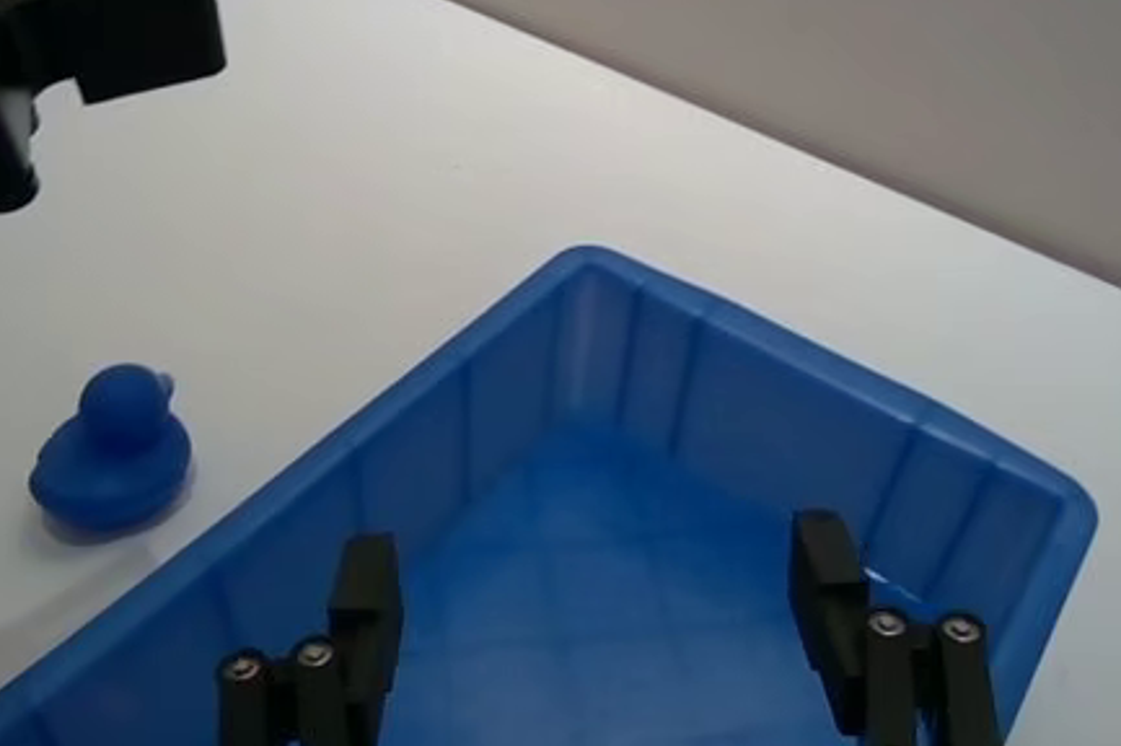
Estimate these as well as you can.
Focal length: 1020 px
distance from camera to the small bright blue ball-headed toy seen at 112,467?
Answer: 32.0 cm
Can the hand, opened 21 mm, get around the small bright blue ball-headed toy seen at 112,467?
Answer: no
